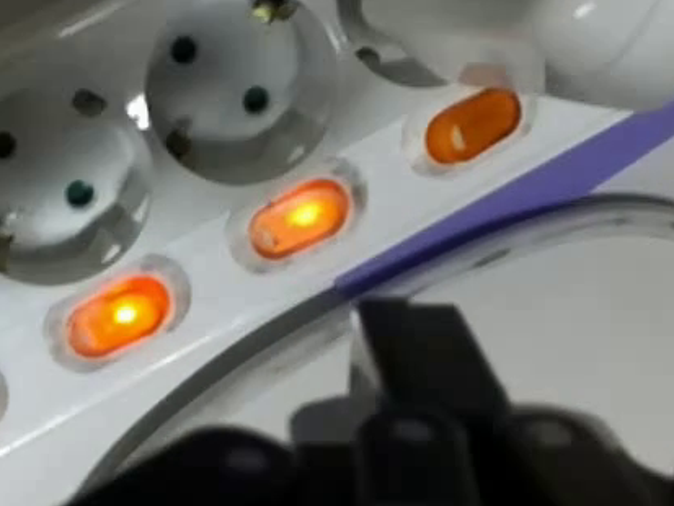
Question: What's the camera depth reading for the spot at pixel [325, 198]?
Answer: 9.7 inches.

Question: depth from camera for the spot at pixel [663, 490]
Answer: 5.0 inches.

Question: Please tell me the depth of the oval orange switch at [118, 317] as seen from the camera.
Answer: 9.4 inches.

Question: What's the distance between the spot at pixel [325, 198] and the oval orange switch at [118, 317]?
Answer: 1.9 inches.

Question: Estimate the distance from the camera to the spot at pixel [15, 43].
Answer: 8.6 inches.

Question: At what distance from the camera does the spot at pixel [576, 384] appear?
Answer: 12.8 inches.

